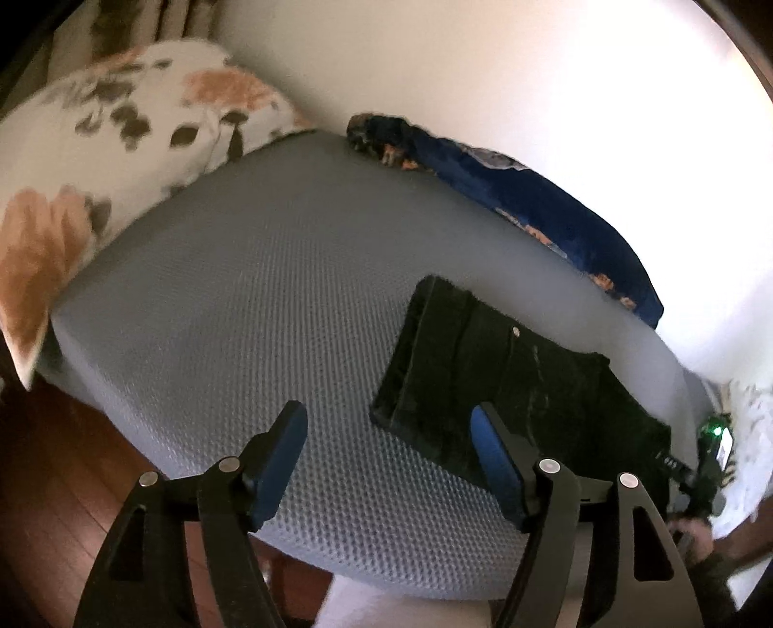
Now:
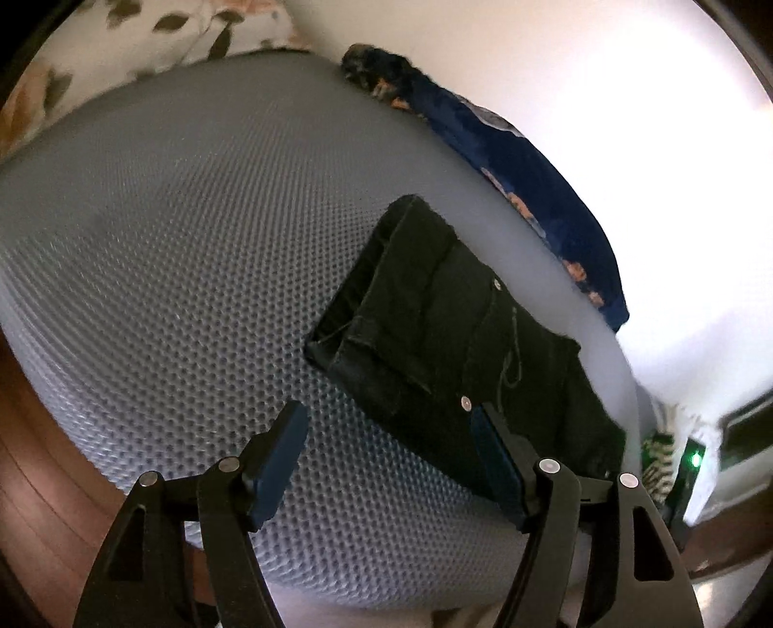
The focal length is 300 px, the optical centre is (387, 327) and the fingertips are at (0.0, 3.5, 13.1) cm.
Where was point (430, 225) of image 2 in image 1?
[452, 297]
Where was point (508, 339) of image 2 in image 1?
[532, 376]
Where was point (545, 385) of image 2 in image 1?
[575, 407]
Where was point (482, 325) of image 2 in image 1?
[506, 368]
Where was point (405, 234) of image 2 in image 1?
[430, 312]
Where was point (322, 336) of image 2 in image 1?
[383, 403]
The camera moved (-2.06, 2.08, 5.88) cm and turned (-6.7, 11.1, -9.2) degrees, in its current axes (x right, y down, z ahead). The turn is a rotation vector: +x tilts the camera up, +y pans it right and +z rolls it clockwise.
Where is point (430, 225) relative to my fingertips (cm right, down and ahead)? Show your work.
Same point in image 1: (452, 297)
Lens distortion: too large to triangulate
Depth by eye ~ 21.4 cm
Right of the camera ~ 3.2 cm
Down from the camera ~ -7.6 cm
From the fingertips = (right, down, depth) - fingertips = (3.2, -7.6, 21.4) - (0.0, 3.5, 13.1) = (3.2, -11.1, 8.3) cm
Between the fingers? no
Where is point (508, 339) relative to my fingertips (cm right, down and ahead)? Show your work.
Same point in image 1: (532, 376)
Lens distortion: too large to triangulate
Depth by eye ~ 24.7 cm
Right of the camera ~ 10.6 cm
Down from the camera ~ 1.1 cm
From the fingertips = (right, down, depth) - fingertips = (10.6, 1.1, 24.7) - (0.0, 3.5, 13.1) = (10.6, -2.4, 11.6) cm
Between the fingers? no
